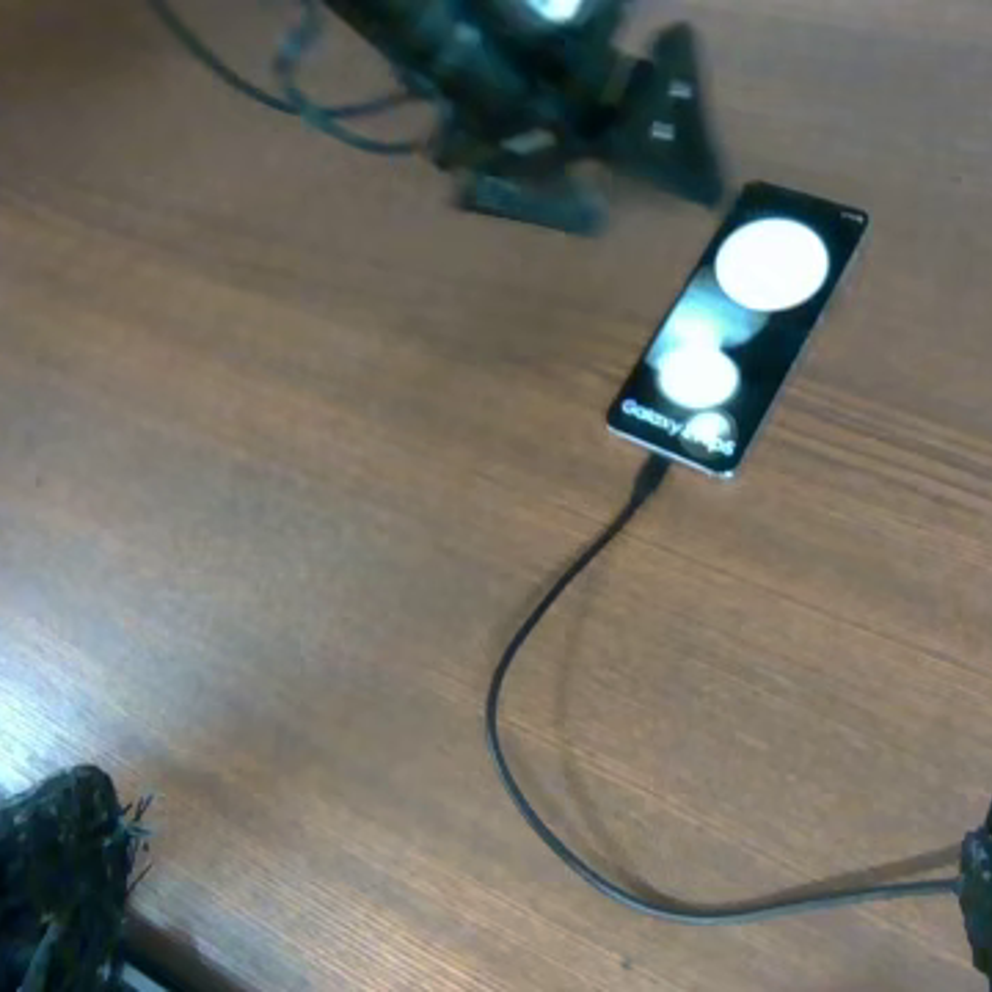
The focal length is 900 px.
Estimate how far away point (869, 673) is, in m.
0.38
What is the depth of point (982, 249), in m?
0.45
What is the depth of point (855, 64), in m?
0.52
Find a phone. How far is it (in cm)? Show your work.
Pixel: (695, 398)
Edge pixels: (683, 291), (797, 353)
Size in the image = √((797 - 683)² + (353 - 291)²) = 130 px
Real size ≈ 6.8 cm
Distance from the camera = focal length × real size / size in the image = 900 × 6.8 / 130 = 47.1 cm
